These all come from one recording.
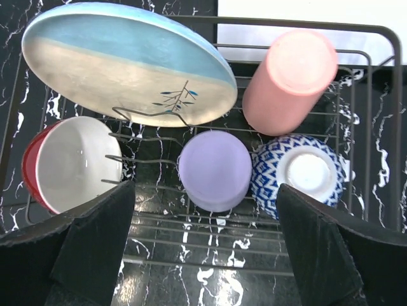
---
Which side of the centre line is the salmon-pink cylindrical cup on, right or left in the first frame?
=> right
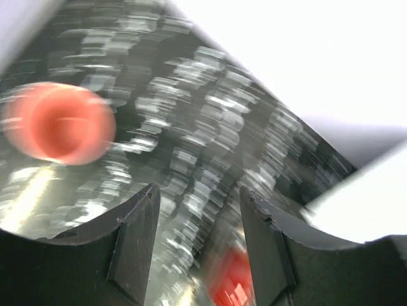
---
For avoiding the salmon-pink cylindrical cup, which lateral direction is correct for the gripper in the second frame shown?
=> right
